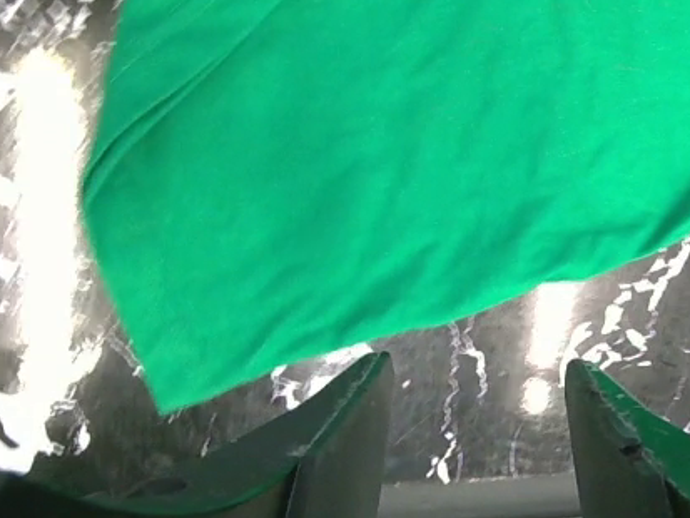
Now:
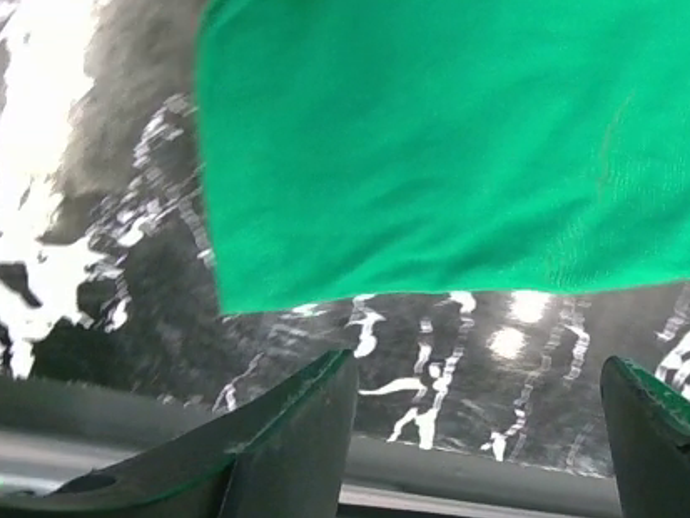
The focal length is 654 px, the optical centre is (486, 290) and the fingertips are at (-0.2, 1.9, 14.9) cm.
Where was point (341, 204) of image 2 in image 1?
[233, 302]
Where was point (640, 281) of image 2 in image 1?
[502, 297]
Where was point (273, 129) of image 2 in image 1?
[160, 261]
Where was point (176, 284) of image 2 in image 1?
[122, 402]
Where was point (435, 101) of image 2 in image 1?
[280, 204]
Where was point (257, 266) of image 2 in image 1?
[180, 368]
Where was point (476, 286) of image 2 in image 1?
[367, 337]
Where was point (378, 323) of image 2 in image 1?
[296, 390]
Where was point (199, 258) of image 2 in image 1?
[134, 375]
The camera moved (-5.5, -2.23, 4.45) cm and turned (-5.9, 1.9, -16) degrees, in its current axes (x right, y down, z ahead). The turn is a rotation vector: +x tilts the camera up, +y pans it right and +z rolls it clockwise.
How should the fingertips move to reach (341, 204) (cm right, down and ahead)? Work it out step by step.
Same point in image 1: (233, 302)
Lens distortion: small
Corrected for the turn = (233, 302) rotated by (5.9, -1.9, 16) degrees = (222, 160)
Disparity in x = 222 - 341 = -119 px
Pixels from centre = 222 - 486 = -264 px
Depth = (focal length * move right - pixels from centre * move ahead) / disparity = (654 * (-5.5) - (-264) * 4.45) / (-119) = (-3597 - (-1174.8)) / (-119) = -2422.2 / (-119) = 20.4 cm
Right of the camera = (x - centre x) * depth / focal length = (341 - 486) * 20.4 / 654 = -4.5 cm
Down from the camera = (y - centre y) * depth / focal length = (204 - 290) * 20.4 / 654 = -2.7 cm
Offset = (right, down, depth) - fingertips = (-4.5, -2.7, 20.4) - (-0.2, 1.9, 14.9) = (-4.3, -4.6, 5.5) cm
Between the fingers? no
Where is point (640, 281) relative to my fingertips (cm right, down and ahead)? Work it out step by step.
Same point in image 1: (502, 297)
Lens distortion: small
Corrected for the turn = (502, 297) rotated by (5.9, -1.9, 16) degrees = (487, 232)
Disparity in x = 487 - 640 = -153 px
Pixels from centre = 487 - 486 = 1 px
Depth = (focal length * move right - pixels from centre * move ahead) / disparity = (654 * (-5.5) - 1 * 4.45) / (-153) = (-3597 - 4.45) / (-153) = -3601.45 / (-153) = 23.5 cm
Right of the camera = (x - centre x) * depth / focal length = (640 - 486) * 23.5 / 654 = 5.5 cm
Down from the camera = (y - centre y) * depth / focal length = (281 - 290) * 23.5 / 654 = -0.3 cm
Offset = (right, down, depth) - fingertips = (5.5, -0.3, 23.5) - (-0.2, 1.9, 14.9) = (5.7, -2.2, 8.6) cm
Between the fingers? no
